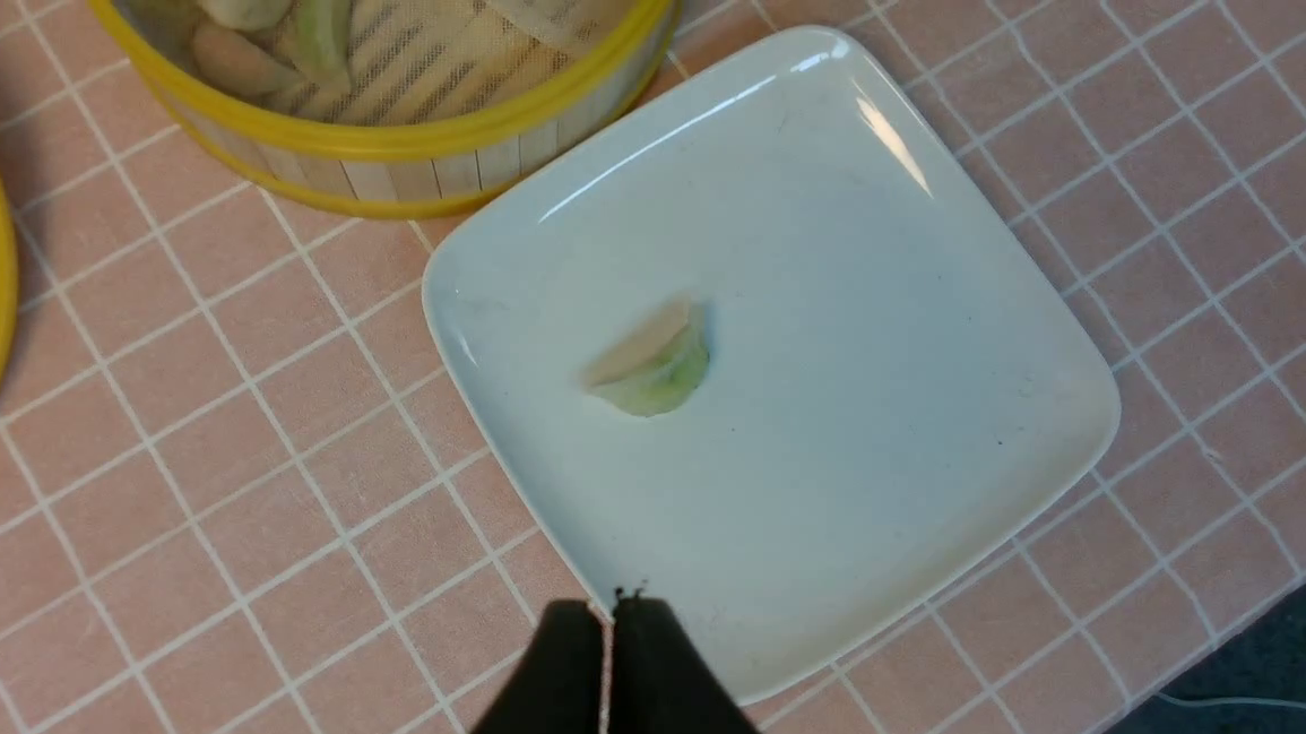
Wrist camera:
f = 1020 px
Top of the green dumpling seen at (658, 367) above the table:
0.9in
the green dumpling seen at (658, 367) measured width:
1.9in
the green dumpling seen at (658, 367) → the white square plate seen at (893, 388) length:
4.2in
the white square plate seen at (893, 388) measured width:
9.4in
